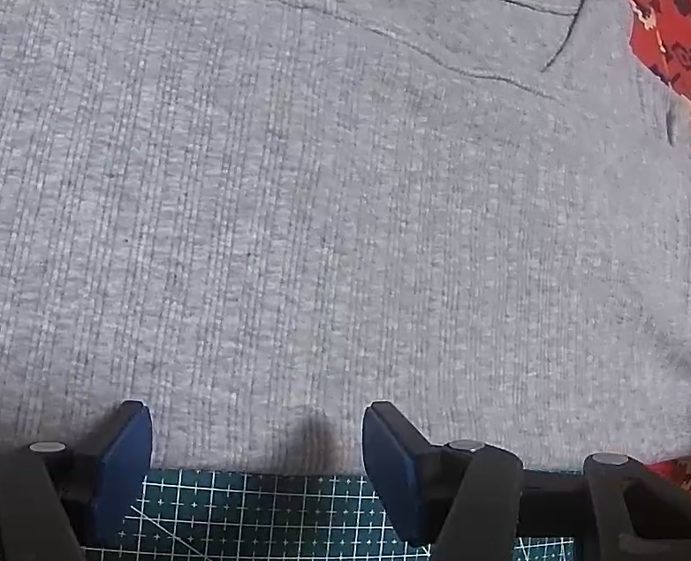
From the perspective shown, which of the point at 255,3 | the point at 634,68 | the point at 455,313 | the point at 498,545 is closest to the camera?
the point at 498,545

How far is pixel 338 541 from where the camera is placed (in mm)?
198

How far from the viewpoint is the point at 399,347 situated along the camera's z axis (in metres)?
0.216

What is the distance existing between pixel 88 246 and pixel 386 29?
13.6cm

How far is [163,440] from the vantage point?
171mm

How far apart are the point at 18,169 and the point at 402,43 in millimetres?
145

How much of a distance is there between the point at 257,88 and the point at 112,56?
0.047 metres

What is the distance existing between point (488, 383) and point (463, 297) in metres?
0.033

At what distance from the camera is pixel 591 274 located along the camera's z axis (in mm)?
273

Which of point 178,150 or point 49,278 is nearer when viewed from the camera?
point 49,278

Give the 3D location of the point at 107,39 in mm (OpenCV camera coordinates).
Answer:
(-71, -73, 180)

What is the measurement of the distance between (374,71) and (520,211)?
8.1 cm

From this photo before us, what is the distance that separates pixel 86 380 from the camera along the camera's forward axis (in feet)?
0.531

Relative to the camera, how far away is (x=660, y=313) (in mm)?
298

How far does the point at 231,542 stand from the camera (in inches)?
7.08

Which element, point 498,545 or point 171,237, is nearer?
point 498,545

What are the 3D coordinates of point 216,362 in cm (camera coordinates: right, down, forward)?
(-3.6, 2.3, 18.3)

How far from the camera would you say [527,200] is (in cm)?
25.8

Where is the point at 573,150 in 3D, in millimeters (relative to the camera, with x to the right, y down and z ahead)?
(102, -57, 277)

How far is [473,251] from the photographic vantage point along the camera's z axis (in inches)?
9.43

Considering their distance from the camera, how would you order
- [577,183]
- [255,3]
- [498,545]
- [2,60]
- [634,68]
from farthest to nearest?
[634,68] → [577,183] → [255,3] → [2,60] → [498,545]

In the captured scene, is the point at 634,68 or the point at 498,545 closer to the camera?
the point at 498,545

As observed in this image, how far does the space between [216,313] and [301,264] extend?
3.2 cm
